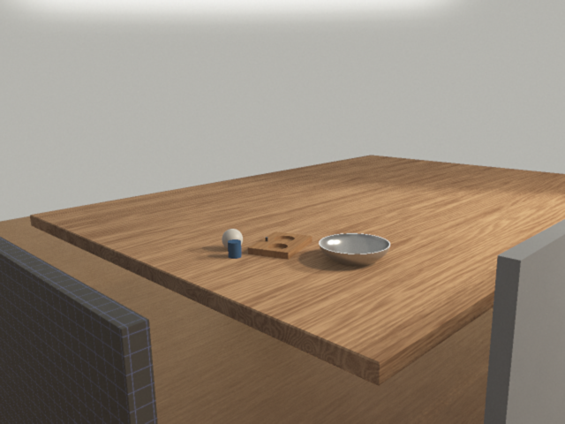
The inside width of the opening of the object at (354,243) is 4.7 in.
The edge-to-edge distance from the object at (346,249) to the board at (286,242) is 2.0 in.
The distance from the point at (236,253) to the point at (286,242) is 4.1 in.
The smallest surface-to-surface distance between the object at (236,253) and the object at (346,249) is 5.6 in.
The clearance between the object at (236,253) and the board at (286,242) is 0.6 in.
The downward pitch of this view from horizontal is 14 degrees.
